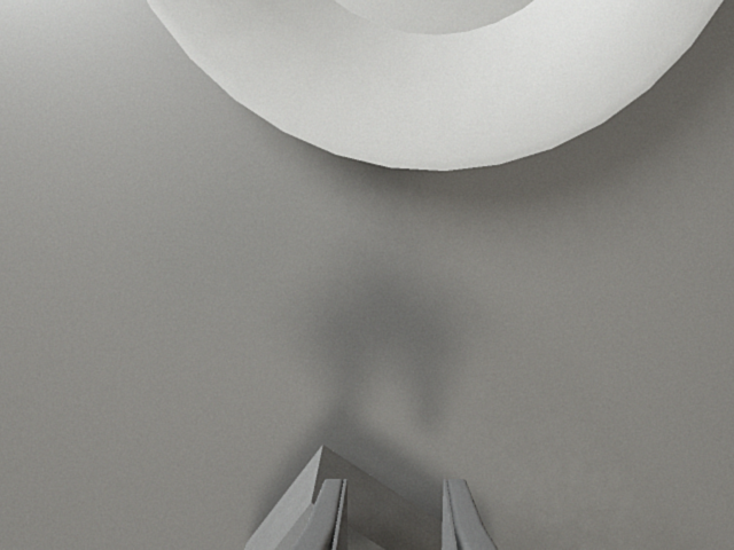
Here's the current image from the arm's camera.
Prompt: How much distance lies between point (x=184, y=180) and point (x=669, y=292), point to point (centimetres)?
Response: It comes to 14.7 cm.

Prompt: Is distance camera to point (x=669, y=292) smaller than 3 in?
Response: no

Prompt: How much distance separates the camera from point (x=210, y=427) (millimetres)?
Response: Estimated at 187 mm.

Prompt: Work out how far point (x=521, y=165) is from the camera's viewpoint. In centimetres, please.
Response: The depth is 16.9 cm.

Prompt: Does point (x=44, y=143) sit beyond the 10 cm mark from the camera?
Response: yes

